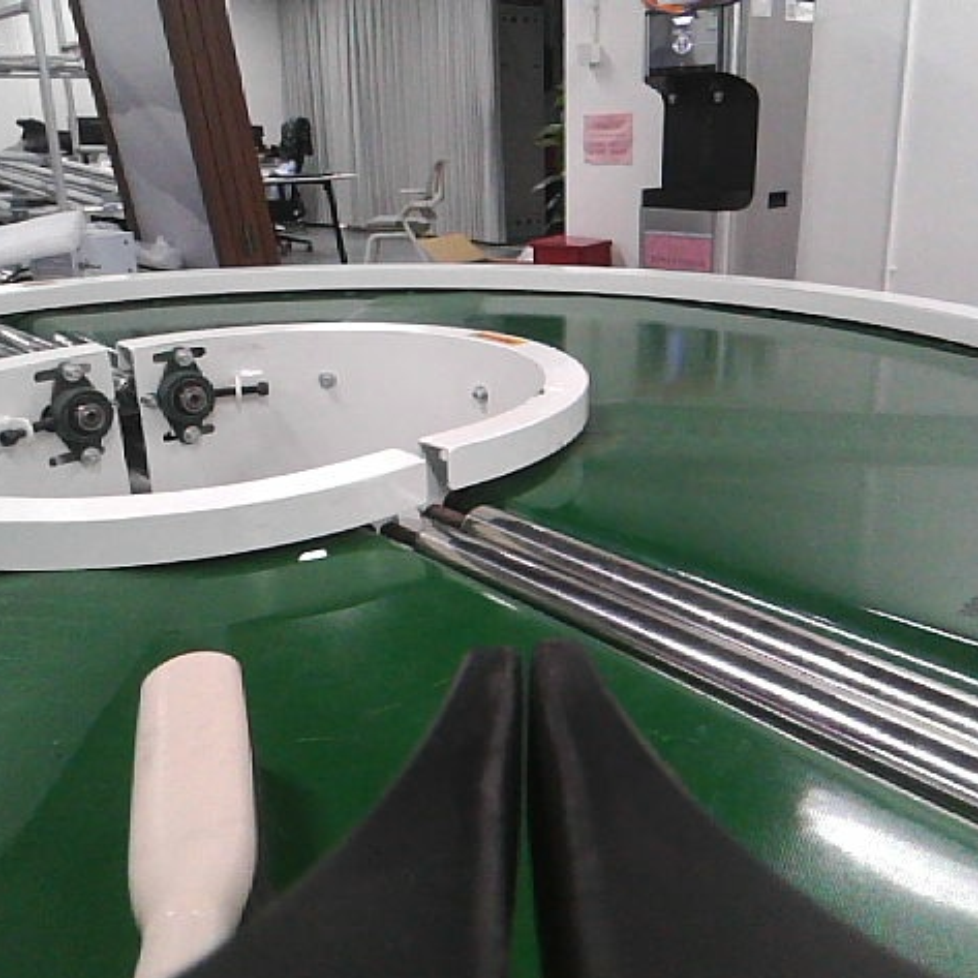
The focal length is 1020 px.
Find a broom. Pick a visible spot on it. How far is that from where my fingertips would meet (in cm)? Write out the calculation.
Where the fingertips would meet: at (518, 714), depth ≈ 12.0 cm
Broom: at (191, 807), depth ≈ 32.2 cm
Ahead = object depth - fingertip depth = 32.2 - 12.0 = 20.2 cm
Right of the fingertips ≈ -10.3 cm
Down from the fingertips ≈ 7.9 cm
Straight-line distance = √(ahead² + right² + down²) = √(20.2² + (-10.3)² + 7.9²) = 24.0 cm
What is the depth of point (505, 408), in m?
1.040
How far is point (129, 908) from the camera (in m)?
0.358
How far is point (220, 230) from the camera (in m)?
2.033
